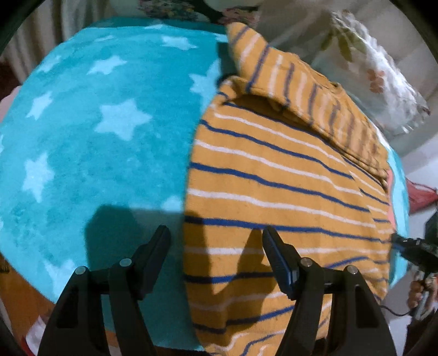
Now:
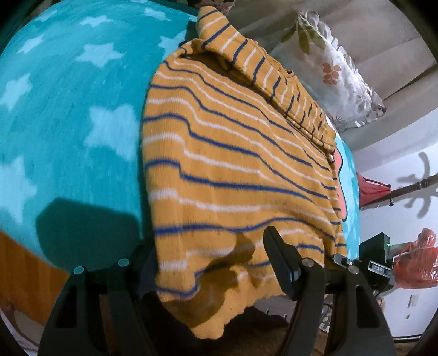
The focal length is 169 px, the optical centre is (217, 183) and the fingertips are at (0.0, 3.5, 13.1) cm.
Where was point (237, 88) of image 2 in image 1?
[294, 136]
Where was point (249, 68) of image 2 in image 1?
[303, 107]
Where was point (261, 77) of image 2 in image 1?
[317, 114]
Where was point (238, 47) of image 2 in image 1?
[285, 78]
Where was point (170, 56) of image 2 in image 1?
[208, 110]
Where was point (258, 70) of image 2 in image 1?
[313, 105]
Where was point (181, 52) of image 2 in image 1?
[221, 101]
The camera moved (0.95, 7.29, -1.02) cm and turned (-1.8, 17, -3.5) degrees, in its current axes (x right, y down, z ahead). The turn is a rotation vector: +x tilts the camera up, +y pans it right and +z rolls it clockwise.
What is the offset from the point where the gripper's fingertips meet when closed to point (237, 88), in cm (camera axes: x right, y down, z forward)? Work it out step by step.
Match in image 1: (294, 136)
Lens distortion: too large to triangulate
Depth by eye ≈ 20.0 cm
Right of the camera ≈ 2.7 cm
Down from the camera ≈ -12.7 cm
Offset = (right, down, depth) - fingertips = (2.7, -12.7, 20.0) - (0.0, 3.5, 13.1) = (2.7, -16.2, 6.9) cm
Between the fingers? no
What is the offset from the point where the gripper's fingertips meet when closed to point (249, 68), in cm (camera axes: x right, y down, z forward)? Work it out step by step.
Match in image 1: (303, 107)
Lens distortion: too large to triangulate
Depth by eye ≈ 20.0 cm
Right of the camera ≈ 4.6 cm
Down from the camera ≈ -16.6 cm
Offset = (right, down, depth) - fingertips = (4.6, -16.6, 20.0) - (0.0, 3.5, 13.1) = (4.6, -20.1, 6.9) cm
Between the fingers? no
